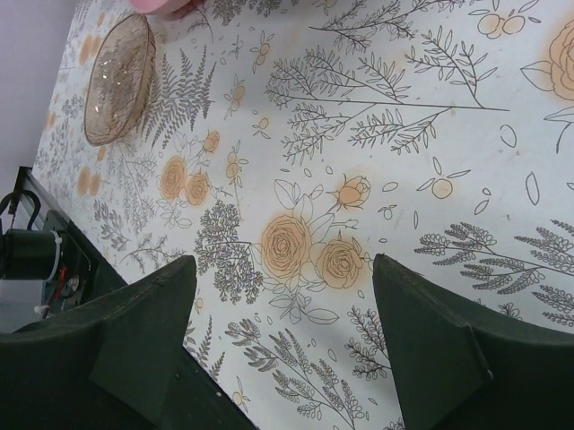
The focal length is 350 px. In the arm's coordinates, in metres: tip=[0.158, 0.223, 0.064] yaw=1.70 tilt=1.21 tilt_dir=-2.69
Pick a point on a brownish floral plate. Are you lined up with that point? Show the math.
Brownish floral plate: pixel (122, 72)
Spot straight below the gripper: (348, 270)
Gap right in the image ≈ -0.292 m
Gap up in the image ≈ 0.248 m
Image right, in the arm's axes = (cos(yaw), sin(yaw)) = (cos(1.70), sin(1.70)) = (-0.129, 0.992)
Image up, in the arm's axes = (-sin(yaw), cos(yaw)) = (-0.992, -0.129)
Move = gap right × image right + gap up × image up = -0.292 × (-0.129, 0.992) + 0.248 × (-0.992, -0.129) = (-0.208, -0.322) m
Target = tip + move = (0.158, 0.223) + (-0.208, -0.322) = (-0.050, -0.099) m
Distance to move = √((-0.208)² + (-0.322)²) = 0.383 m
Lined up (within 0.02 m)? 0.383 ≥ 0.02, so no
